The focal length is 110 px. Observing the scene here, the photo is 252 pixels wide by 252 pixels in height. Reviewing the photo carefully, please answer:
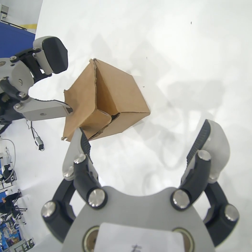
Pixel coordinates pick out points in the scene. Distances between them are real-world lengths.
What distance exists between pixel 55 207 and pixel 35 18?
11.907 ft

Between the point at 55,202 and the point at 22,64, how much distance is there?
18.3 cm

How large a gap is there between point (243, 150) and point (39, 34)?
2.251 feet

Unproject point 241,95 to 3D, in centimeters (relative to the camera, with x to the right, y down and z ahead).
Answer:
(14.0, -3.6, 11.8)

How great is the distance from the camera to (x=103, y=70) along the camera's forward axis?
0.474 feet

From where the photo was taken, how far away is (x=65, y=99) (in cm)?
16.7

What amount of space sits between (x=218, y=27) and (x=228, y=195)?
0.223 m

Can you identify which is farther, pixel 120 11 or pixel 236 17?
pixel 120 11

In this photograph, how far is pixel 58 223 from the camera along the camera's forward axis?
62 millimetres

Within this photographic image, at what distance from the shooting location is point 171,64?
0.527 feet

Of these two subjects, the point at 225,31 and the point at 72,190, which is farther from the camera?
the point at 225,31

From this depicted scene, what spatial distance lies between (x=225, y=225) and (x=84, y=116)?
0.132 metres

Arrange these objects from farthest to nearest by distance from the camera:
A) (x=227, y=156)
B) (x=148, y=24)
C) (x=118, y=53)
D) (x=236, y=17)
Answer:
1. (x=118, y=53)
2. (x=148, y=24)
3. (x=236, y=17)
4. (x=227, y=156)

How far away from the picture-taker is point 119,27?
20.7 centimetres

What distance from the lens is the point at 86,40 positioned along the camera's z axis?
0.867 ft

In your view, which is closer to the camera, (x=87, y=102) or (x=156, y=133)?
(x=87, y=102)

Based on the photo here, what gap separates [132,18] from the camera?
188 mm

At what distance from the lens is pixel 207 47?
132mm

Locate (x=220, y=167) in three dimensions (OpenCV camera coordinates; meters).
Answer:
(0.062, 0.028, 0.069)

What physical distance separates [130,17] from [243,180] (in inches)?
12.18

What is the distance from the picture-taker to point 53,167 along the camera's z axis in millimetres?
2164

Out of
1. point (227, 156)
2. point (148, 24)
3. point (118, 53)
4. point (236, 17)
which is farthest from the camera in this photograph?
point (118, 53)

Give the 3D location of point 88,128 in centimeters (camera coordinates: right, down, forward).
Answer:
(-4.0, 0.2, 13.3)
